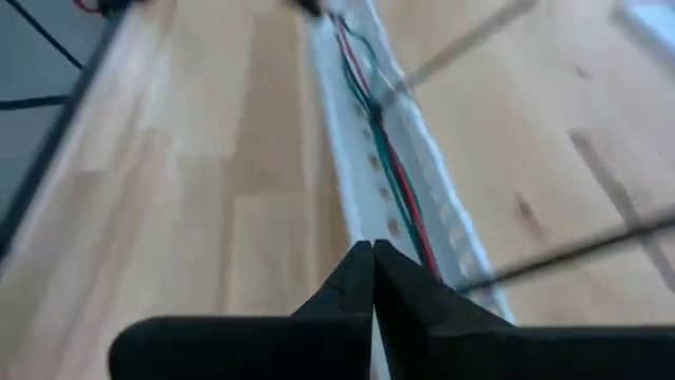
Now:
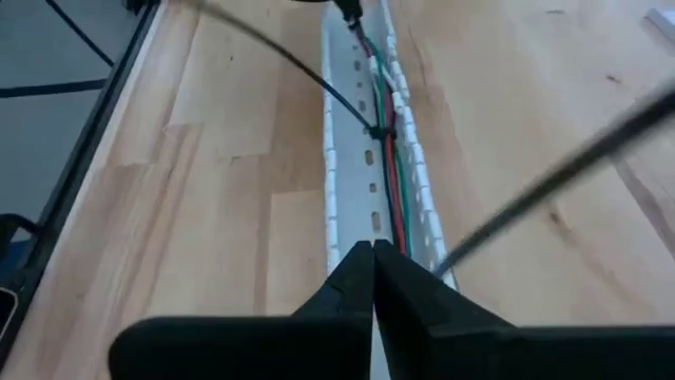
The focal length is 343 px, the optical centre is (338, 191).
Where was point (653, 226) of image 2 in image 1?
[622, 215]
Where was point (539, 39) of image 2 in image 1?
[509, 34]
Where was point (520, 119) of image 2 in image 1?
[489, 113]
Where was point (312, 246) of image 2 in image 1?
[276, 247]
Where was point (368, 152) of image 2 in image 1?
moved
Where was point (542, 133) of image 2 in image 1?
[512, 126]
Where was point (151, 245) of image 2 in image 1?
[110, 251]
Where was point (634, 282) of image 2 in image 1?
[603, 272]
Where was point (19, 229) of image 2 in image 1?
out of view
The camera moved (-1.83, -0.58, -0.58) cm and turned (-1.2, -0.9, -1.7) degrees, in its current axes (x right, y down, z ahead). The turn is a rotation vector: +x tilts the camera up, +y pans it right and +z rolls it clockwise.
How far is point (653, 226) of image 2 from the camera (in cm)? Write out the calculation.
Same point in image 1: (622, 215)
Lens distortion: small
Without the rotation = (622, 215) rotated by (1.2, 0.9, 1.7) degrees = (630, 217)
Parallax in x = 630 - 653 = -23 px
Pixels from centre = 630 - 338 = 292 px
Depth = (focal length * move right - pixels from centre * move ahead) / parallax = (343 * (-1.83) - 292 * (-0.58)) / (-23) = (-627.69 - (-169.36)) / (-23) = -458.33 / (-23) = 19.9 cm
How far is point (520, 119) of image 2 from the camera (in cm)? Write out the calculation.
Same point in image 1: (489, 113)
Lens distortion: small
Without the rotation = (489, 113) rotated by (1.2, 0.9, 1.7) degrees = (499, 109)
Parallax in x = 499 - 520 = -21 px
Pixels from centre = 499 - 338 = 161 px
Depth = (focal length * move right - pixels from centre * move ahead) / parallax = (343 * (-1.83) - 161 * (-0.58)) / (-21) = (-627.69 - (-93.38)) / (-21) = -534.31 / (-21) = 25.4 cm
